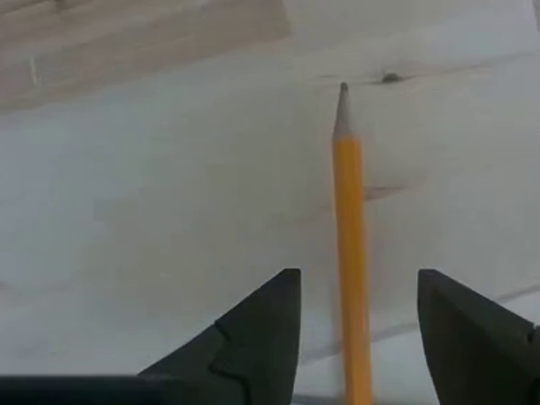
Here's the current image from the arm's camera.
1. Distance, please: fingertips to the wooden pencil seen at (351,260). Answer in m. Leave out the unit.
0.03
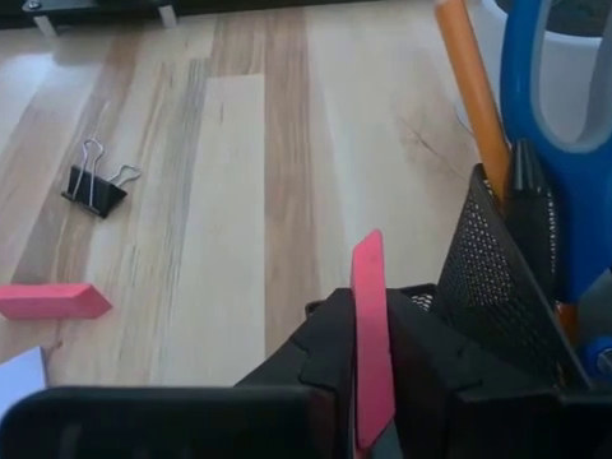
2. Distance, please: fingertips to the flat pink eraser seen at (369,334). Answer in m. Leave out the unit.
0.02
